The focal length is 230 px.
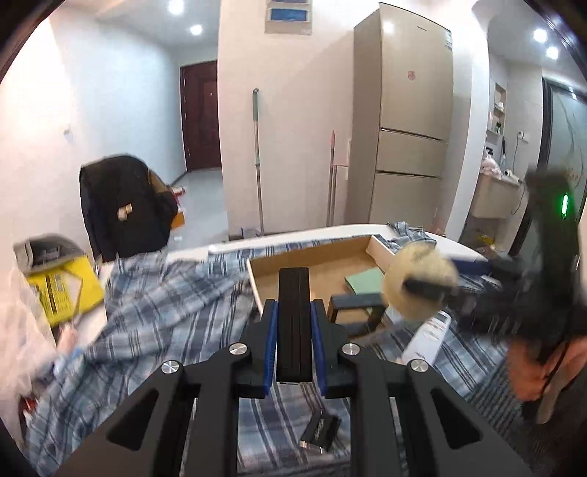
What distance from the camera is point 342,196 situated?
68.65 inches

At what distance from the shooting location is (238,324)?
0.29 m

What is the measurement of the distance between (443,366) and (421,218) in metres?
1.36

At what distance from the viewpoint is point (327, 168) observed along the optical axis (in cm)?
158.8

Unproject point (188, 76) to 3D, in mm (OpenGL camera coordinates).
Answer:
(-1890, 3075, -2852)

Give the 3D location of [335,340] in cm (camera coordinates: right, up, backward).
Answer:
(1.7, -3.8, -8.5)

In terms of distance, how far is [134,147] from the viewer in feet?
6.45

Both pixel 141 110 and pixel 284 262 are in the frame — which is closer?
pixel 284 262

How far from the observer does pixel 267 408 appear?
0.650ft

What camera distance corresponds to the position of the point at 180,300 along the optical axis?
31.8 centimetres

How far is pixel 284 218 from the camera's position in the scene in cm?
176.9

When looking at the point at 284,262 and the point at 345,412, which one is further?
the point at 284,262

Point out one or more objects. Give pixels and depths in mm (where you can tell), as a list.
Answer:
- case (294, 323): 111 mm
- counter (294, 237): 499 mm
- round tin (404, 263): 177 mm
- open cardboard box (257, 283)
- white remote (426, 338): 239 mm
- plaid cloth (165, 305): 303 mm

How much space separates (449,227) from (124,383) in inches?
79.74

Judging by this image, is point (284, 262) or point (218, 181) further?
point (218, 181)

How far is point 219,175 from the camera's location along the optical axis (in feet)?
11.79

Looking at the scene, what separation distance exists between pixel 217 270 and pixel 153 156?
306.5cm

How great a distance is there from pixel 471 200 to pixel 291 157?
1.49 m
